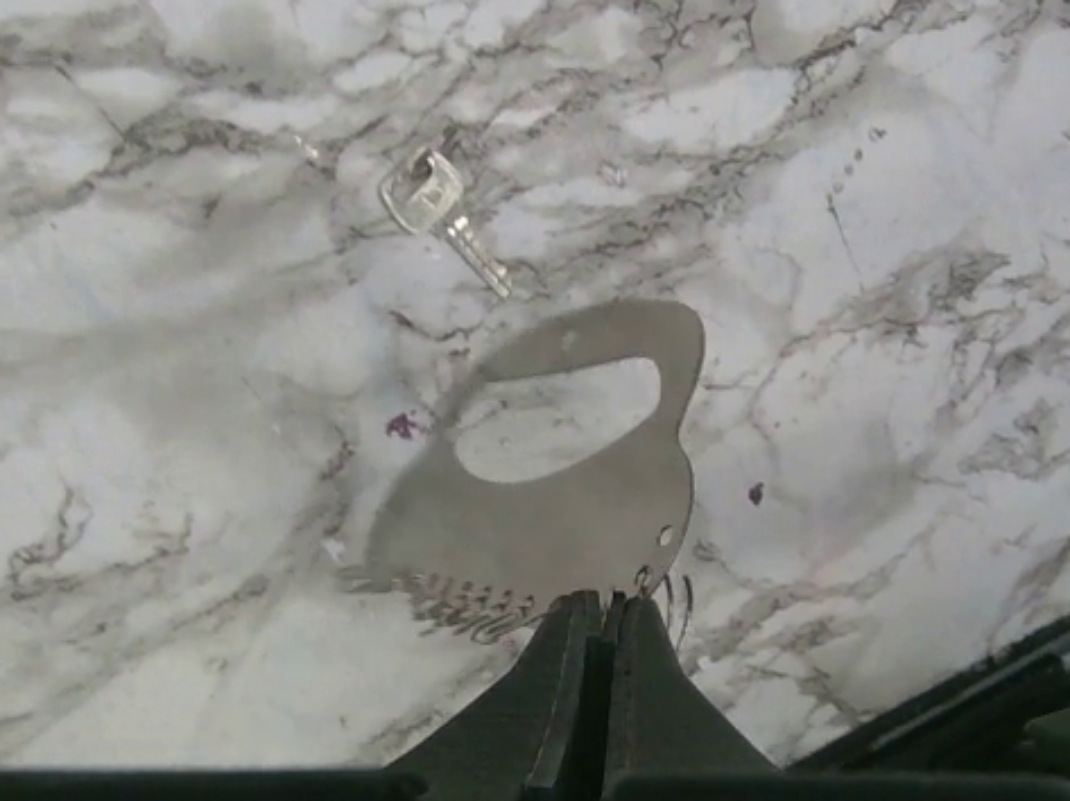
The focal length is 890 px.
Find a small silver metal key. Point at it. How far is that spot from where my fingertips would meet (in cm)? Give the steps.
Where the fingertips would meet: at (609, 614), depth ≈ 14.9 cm
Small silver metal key: at (424, 191), depth ≈ 28.3 cm
Forward = object depth - fingertip depth = 28.3 - 14.9 = 13.4 cm
Right of the fingertips ≈ -6.6 cm
Down from the fingertips ≈ -11.8 cm
Total distance = √(forward² + right² + down²) = √(13.4² + (-6.6)² + (-11.8)²) = 19.0 cm
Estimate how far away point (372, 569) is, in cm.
30.5
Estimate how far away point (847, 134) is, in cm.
35.6
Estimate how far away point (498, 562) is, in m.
0.326
